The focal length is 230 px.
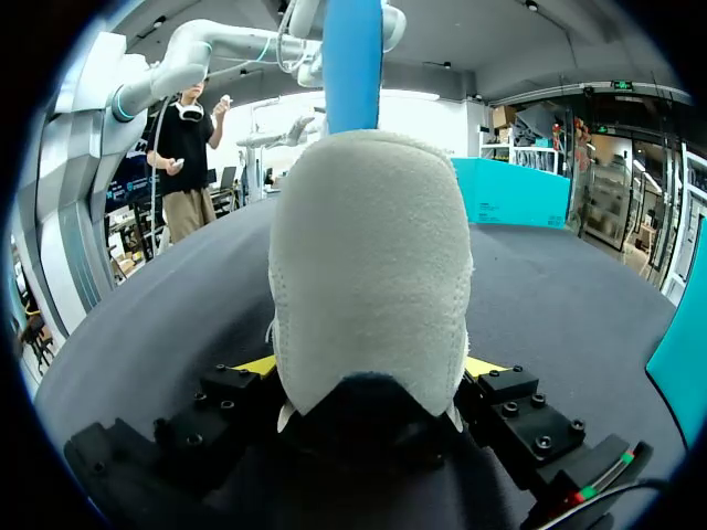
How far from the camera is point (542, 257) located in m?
0.28

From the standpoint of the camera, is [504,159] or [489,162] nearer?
[489,162]

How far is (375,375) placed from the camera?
59 millimetres

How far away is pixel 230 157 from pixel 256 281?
5.42 metres

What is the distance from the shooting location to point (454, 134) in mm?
4176

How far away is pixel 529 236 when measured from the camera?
36.8cm

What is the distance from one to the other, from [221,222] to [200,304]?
45.4 centimetres

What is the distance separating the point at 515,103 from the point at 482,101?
2.829ft

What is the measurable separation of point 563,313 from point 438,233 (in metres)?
0.20

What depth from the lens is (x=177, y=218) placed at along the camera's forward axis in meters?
0.97

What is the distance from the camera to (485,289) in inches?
8.26

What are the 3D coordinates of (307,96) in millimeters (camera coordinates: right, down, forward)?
(-1302, -3605, 3652)

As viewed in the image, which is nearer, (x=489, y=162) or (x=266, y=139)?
(x=489, y=162)

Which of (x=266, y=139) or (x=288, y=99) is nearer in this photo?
(x=266, y=139)

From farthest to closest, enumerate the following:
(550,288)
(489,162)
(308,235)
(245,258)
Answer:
(489,162) → (245,258) → (550,288) → (308,235)

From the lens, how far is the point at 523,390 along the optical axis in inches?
2.47

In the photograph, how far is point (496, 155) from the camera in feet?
12.73

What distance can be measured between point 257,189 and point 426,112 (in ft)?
13.09

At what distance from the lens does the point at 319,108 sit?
1.29 metres

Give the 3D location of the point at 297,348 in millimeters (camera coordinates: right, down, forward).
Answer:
(-21, 22, 63)

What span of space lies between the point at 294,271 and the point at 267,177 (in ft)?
14.67

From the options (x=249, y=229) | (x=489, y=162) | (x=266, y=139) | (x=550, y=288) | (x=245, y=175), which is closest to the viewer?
(x=550, y=288)

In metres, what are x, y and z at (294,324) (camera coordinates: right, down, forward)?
(-0.022, 0.015, 0.063)
